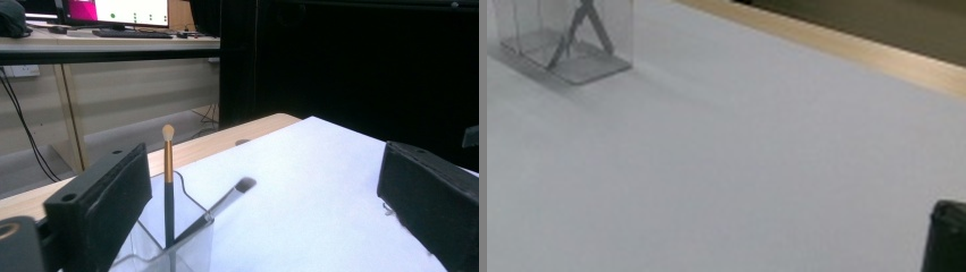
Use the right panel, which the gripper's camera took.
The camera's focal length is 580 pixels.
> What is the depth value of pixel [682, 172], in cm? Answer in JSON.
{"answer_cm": 33.4}
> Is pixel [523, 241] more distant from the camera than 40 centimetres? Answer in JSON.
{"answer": false}
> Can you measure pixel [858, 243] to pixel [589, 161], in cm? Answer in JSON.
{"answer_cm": 15.5}
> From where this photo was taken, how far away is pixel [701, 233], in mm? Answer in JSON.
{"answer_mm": 287}
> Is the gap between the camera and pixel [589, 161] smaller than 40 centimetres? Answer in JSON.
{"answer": true}
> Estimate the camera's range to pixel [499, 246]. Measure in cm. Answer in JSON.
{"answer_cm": 26.6}
